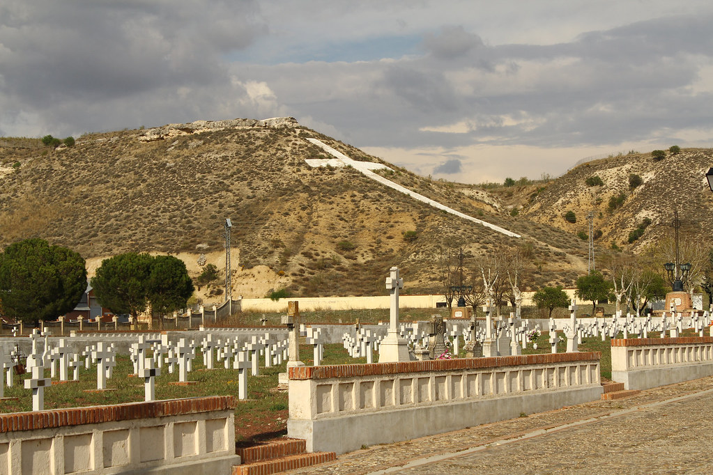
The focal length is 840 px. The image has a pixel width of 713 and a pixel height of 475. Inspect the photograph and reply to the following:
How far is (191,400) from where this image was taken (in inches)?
341

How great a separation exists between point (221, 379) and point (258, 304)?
43.2 m

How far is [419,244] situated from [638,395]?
57.2 metres

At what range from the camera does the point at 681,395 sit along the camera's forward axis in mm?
17984

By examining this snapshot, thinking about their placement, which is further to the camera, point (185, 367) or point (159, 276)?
point (159, 276)

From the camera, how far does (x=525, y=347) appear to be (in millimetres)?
29797

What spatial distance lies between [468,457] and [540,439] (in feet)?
6.15

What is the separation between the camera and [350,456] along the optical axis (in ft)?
34.8

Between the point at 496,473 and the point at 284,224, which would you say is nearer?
the point at 496,473

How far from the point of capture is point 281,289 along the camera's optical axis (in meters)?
67.0

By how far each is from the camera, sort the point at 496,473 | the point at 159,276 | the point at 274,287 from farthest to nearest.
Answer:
1. the point at 274,287
2. the point at 159,276
3. the point at 496,473

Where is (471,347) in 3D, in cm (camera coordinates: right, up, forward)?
(274, -263, 1988)

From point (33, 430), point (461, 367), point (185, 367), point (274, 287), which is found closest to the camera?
point (33, 430)

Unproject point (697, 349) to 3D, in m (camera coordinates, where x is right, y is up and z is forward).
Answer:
(9.30, -3.07, 22.80)

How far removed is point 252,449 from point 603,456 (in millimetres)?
4393

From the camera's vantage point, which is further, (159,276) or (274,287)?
(274,287)

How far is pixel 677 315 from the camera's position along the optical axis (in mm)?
37312

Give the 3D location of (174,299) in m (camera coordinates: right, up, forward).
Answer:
(-11.57, -3.97, 53.12)

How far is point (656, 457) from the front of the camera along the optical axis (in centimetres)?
1033

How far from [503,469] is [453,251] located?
63107 millimetres

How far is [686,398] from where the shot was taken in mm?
17312

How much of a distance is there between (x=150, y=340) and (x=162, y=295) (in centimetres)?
2356

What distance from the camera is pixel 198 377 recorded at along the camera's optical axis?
1900 cm
